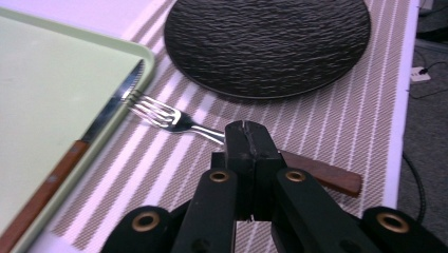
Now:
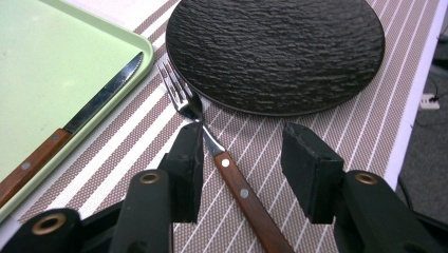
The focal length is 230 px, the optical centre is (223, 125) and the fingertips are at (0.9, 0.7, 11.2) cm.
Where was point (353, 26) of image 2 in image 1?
[338, 7]
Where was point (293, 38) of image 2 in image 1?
[283, 26]
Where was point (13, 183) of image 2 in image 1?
[41, 197]
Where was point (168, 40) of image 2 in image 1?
[167, 44]
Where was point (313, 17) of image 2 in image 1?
[298, 4]
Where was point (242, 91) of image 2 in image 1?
[244, 80]
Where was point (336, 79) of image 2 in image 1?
[330, 57]
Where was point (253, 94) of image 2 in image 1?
[255, 81]
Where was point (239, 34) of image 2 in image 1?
[232, 29]
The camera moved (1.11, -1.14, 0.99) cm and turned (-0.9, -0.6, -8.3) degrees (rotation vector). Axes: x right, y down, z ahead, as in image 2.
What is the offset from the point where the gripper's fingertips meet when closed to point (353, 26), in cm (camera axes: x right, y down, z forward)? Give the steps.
Same point in image 1: (338, 7)
Lens distortion: small
Corrected for the turn = (338, 7) rotated by (0.9, 0.6, 8.3) degrees = (358, 20)
Parallax in y = 20 - 26 = -6 px, too small to triangulate
Depth by eye ≈ 22.8 cm
Right of the camera = (x - centre x) × depth / focal length = (353 - 223) × 22.8 / 230 = 12.9 cm
Down from the camera = (y - centre y) × depth / focal length = (26 - 125) × 22.8 / 230 = -9.8 cm
From the fingertips = (right, down, depth) - fingertips = (12.9, -9.8, 22.8) - (0.9, 0.7, 11.2) = (12.0, -10.5, 11.6) cm
Would the fingertips close on that exact spot? no
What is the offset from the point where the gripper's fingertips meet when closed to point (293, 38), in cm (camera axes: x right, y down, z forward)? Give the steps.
Same point in image 1: (283, 26)
Lens distortion: small
Corrected for the turn = (283, 26) rotated by (0.9, 0.6, 8.3) degrees = (300, 31)
Parallax in x = 300 - 293 = 7 px, too small to triangulate
Depth by eye ≈ 23.7 cm
Right of the camera = (x - centre x) × depth / focal length = (293 - 223) × 23.7 / 230 = 7.2 cm
Down from the camera = (y - centre y) × depth / focal length = (38 - 125) × 23.7 / 230 = -9.0 cm
From the fingertips = (right, down, depth) - fingertips = (7.2, -9.0, 23.7) - (0.9, 0.7, 11.2) = (6.3, -9.7, 12.5) cm
Would the fingertips close on that exact spot? no
